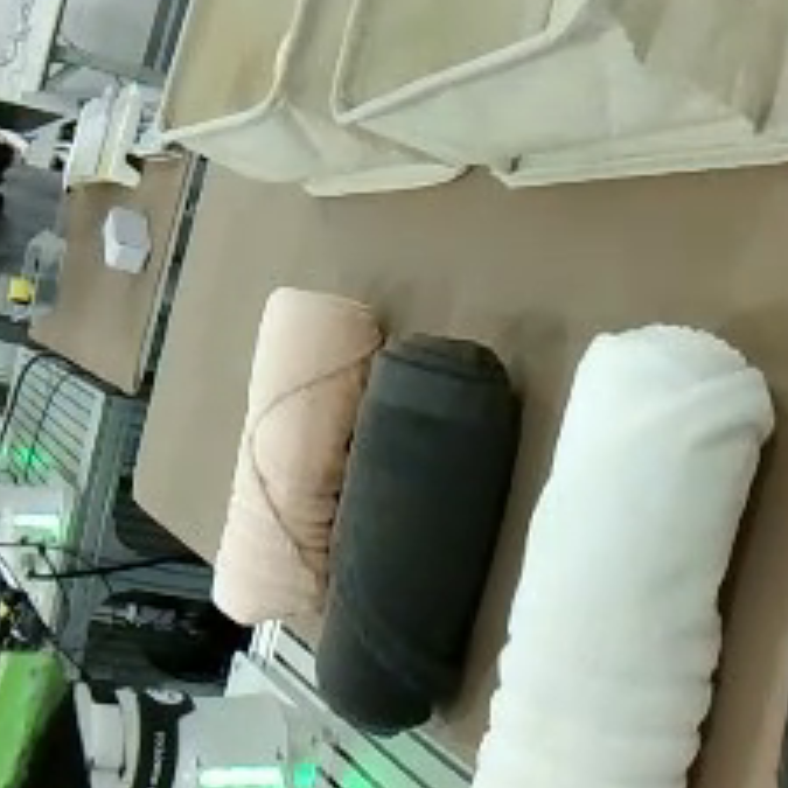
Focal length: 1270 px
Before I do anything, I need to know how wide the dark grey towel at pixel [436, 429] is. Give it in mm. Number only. 81
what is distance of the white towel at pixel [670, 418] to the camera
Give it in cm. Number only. 47.2
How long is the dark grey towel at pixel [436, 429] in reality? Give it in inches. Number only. 8.2
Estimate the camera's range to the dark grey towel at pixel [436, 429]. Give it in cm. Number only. 63.2
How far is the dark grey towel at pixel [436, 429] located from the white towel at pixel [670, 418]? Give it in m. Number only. 0.185
